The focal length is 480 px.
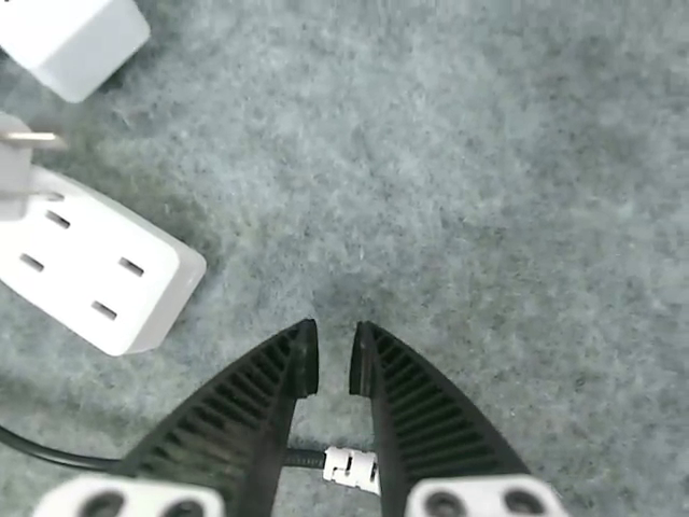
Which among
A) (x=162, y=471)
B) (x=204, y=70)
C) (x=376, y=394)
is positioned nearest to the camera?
(x=162, y=471)

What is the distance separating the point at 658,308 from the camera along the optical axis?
150 millimetres

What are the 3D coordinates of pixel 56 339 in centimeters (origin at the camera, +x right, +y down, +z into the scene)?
(-8.4, 2.3, 13.7)

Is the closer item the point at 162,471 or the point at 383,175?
the point at 162,471

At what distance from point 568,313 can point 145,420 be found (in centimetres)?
12.9

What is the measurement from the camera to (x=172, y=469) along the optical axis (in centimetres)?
7.6

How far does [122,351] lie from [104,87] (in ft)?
0.245

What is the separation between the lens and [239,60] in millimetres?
140

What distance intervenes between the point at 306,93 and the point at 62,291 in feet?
0.271

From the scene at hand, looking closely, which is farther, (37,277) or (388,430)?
(37,277)

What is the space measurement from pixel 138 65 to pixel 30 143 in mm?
40

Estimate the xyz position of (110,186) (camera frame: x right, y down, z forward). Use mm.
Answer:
(-69, -20, 137)

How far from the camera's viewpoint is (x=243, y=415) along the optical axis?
0.295 feet

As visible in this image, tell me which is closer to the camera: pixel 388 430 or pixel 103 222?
pixel 388 430

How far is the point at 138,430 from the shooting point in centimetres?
13.9

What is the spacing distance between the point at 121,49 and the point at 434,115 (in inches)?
3.41

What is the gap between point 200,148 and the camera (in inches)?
5.48

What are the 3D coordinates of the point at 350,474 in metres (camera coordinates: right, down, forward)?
(-0.001, 0.061, 0.139)

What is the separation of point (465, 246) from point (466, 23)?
6.6cm

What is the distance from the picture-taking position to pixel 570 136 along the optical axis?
0.148 m

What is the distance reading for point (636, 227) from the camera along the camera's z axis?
0.149m

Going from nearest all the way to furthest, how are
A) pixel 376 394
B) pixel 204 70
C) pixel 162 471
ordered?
1. pixel 162 471
2. pixel 376 394
3. pixel 204 70

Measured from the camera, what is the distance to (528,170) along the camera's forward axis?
147 millimetres
